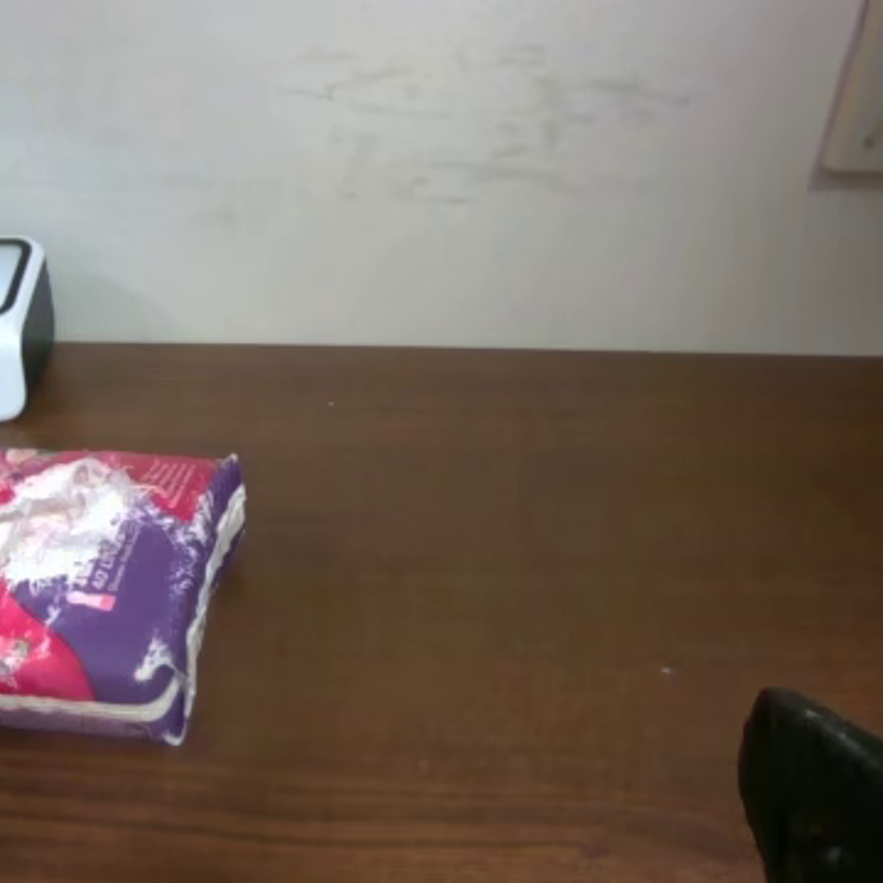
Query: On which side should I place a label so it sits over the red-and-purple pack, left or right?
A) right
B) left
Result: B)
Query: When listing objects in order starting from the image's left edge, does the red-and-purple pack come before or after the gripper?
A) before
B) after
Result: A)
